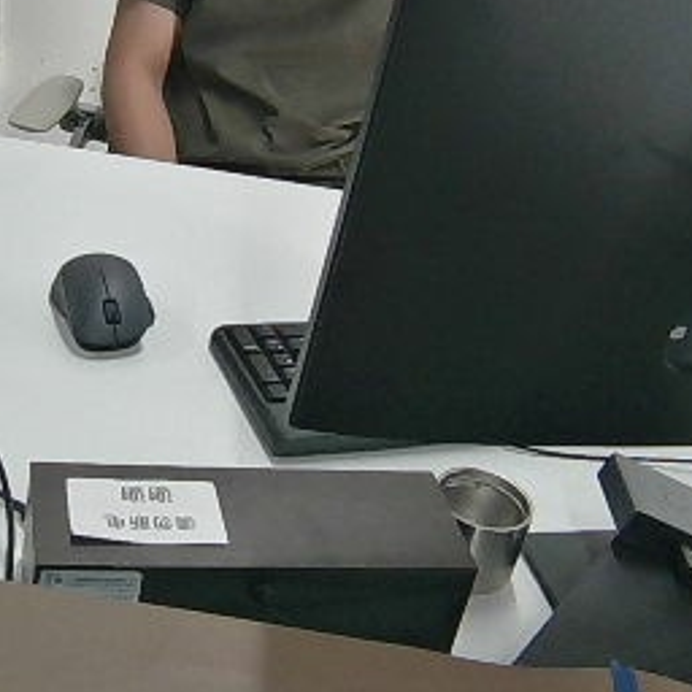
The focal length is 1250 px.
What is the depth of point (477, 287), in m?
0.564
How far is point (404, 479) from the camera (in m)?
0.696
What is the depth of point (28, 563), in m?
0.629
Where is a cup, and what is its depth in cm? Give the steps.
Pixel: (490, 512)
Edges: (476, 468), (510, 574)
Apparent span = sqrt((510 - 476)**2 + (574 - 468)**2) = 111 px
Physical span ~ 6.4 cm
Depth = focal length * physical span / apparent span = 1250 * 6.4 / 111 = 72.1 cm
